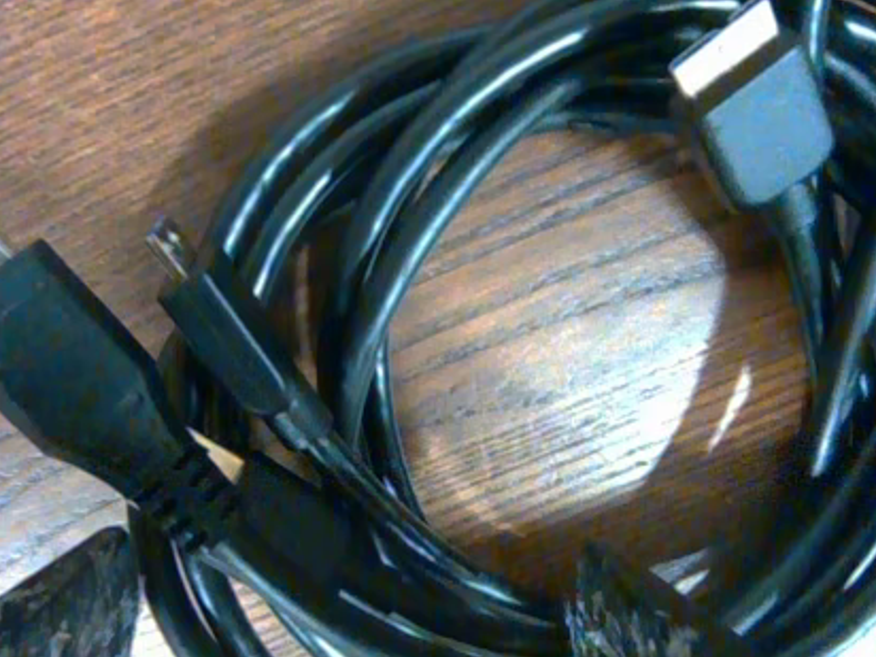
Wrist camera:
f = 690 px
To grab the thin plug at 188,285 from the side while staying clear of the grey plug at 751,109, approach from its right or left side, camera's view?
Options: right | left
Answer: left
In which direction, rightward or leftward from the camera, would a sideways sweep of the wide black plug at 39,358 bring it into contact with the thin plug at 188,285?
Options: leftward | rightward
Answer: rightward
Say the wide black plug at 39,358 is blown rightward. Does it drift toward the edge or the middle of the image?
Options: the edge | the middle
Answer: the middle
